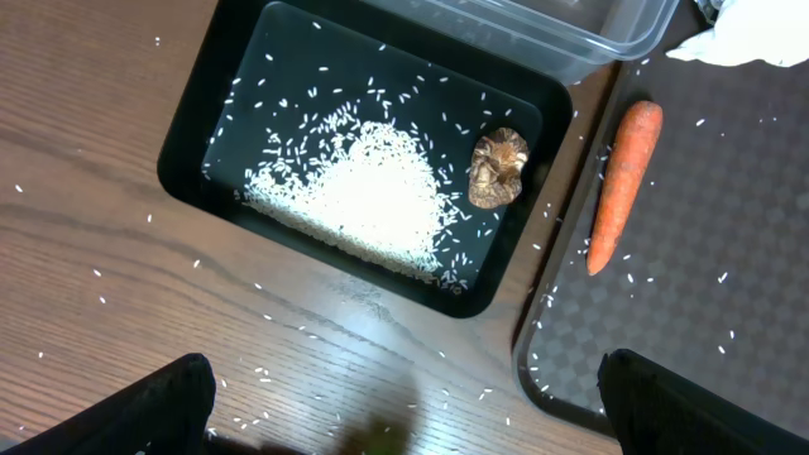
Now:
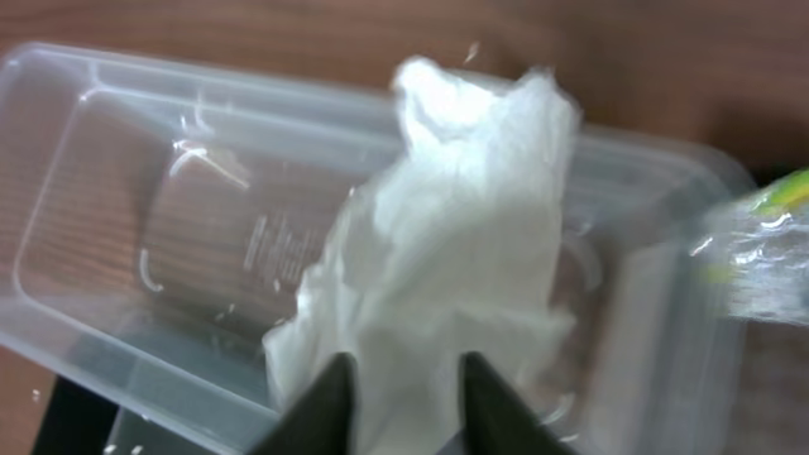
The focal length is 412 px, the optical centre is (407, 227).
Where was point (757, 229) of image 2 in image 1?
out of view
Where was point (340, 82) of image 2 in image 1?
out of view
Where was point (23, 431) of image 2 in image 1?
[153, 74]
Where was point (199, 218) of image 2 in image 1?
out of view
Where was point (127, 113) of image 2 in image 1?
out of view
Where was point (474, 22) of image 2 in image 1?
out of view
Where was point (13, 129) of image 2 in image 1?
out of view
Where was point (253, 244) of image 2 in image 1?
out of view
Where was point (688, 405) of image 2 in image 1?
[643, 66]
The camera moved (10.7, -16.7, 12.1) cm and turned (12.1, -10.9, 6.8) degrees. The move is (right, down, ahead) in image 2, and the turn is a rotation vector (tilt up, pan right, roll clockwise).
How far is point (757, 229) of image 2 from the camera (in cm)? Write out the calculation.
Same point in image 1: out of view, so can't triangulate
Estimated depth ≈ 18.4 cm
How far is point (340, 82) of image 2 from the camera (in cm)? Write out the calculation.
Same point in image 1: out of view, so can't triangulate
Estimated depth ≈ 25.9 cm
